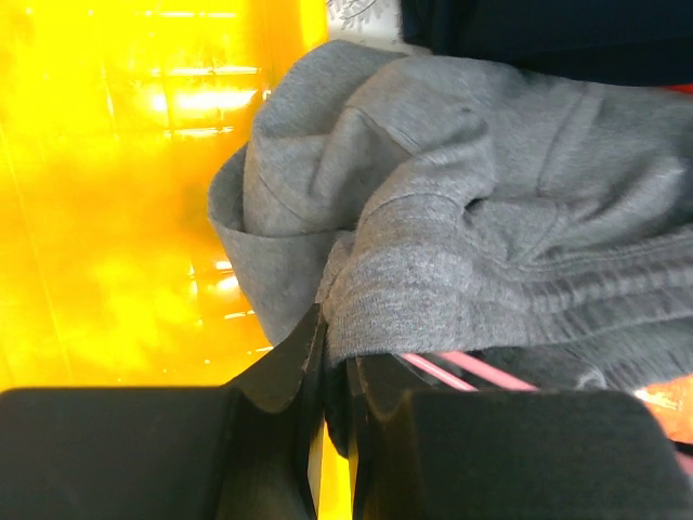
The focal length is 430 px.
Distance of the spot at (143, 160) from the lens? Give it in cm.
22.5 centimeters
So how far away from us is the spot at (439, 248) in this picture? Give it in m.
0.122 meters
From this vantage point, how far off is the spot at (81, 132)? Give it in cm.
21.2 centimeters
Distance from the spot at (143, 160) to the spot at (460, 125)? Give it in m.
0.162 meters
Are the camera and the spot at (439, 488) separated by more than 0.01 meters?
Yes
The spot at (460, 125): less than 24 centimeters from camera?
Yes
